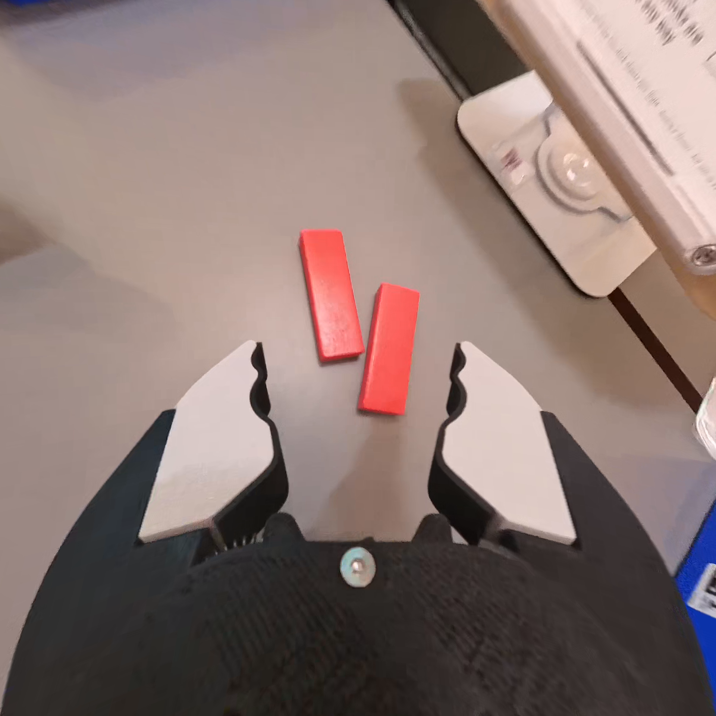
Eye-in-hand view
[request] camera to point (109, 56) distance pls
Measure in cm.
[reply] 21.4
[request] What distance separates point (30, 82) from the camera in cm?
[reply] 19.7
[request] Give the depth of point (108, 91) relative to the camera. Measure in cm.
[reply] 20.8
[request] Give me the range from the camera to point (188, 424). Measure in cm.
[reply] 8.2
